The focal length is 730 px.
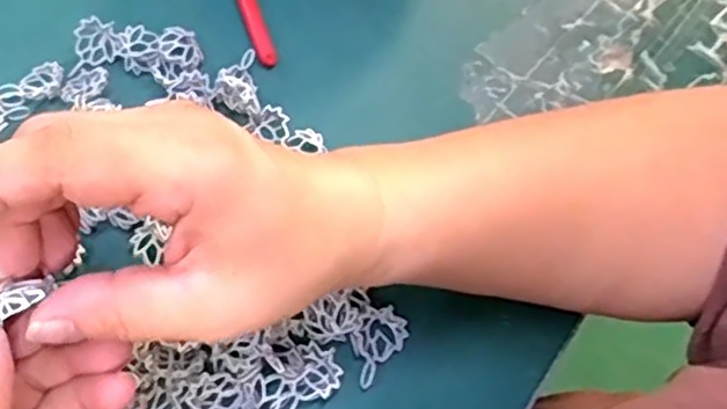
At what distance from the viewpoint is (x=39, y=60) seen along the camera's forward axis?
1.071ft

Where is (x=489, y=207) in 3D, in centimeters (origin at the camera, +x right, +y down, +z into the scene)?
(4.0, 0.1, 25.9)

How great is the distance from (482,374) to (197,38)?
0.651 ft

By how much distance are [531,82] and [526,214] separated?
13.7 centimetres

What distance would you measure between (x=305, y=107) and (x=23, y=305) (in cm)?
17.7

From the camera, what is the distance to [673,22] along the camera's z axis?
0.41m

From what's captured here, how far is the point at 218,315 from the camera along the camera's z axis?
0.21 metres

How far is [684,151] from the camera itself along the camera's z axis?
287 mm

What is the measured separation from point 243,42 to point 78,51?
3.17 inches

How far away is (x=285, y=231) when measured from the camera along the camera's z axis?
0.21m

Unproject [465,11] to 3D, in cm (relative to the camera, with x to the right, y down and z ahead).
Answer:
(5.1, -10.1, 39.1)

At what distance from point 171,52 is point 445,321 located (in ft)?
0.56

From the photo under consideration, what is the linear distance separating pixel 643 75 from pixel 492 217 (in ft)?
0.59

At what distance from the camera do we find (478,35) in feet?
1.27

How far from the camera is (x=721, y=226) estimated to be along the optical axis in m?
0.29

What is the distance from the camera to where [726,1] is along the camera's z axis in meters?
0.42

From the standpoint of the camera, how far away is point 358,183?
0.24 meters

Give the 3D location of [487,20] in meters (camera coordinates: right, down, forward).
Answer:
(0.061, -0.095, 0.390)
